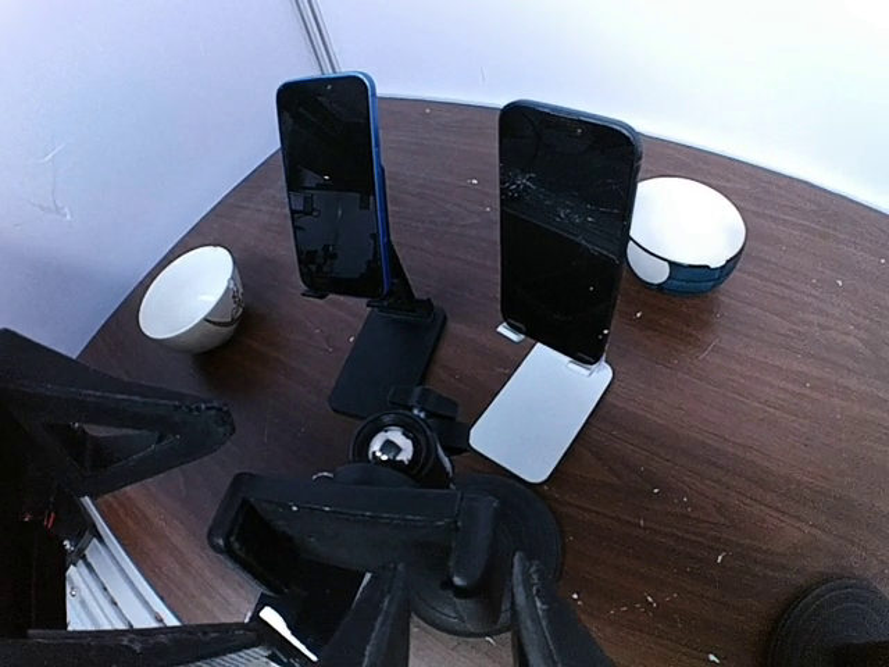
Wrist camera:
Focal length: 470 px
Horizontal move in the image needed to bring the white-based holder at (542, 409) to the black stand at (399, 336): left.
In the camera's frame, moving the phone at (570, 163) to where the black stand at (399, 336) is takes 10 cm left, 8 cm down and 20 cm forward.
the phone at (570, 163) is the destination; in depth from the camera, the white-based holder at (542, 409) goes closer
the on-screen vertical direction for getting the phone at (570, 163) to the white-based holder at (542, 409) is down
